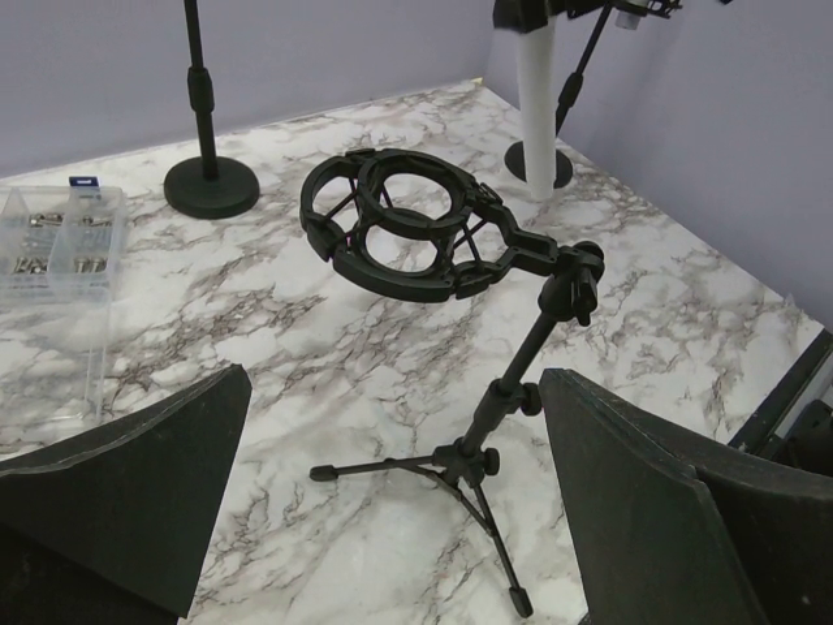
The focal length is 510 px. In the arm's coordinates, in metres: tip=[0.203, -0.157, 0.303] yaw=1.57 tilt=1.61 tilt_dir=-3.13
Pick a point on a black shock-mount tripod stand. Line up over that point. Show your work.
Black shock-mount tripod stand: pixel (574, 267)
Where the gripper would land: (335, 614)
Offset right in the picture: about 0.081 m
Offset up in the picture: about 0.087 m
Picture right, in the arm's axes = (cos(yaw), sin(yaw)) = (cos(1.57), sin(1.57)) = (0.001, 1.000)
Picture up, in the arm's axes = (-sin(yaw), cos(yaw)) = (-1.000, 0.001)
Move = offset right * picture right + offset up * picture up = 0.081 * (0.001, 1.000) + 0.087 * (-1.000, 0.001) = (-0.087, 0.081) m
New position = tip + move = (0.203, -0.157) + (-0.087, 0.081) = (0.116, -0.076) m
Distance to move = sqrt((-0.087)^2 + 0.081^2) = 0.119 m
Already lined up (within 0.02 m)? 0.119 >= 0.02, so no
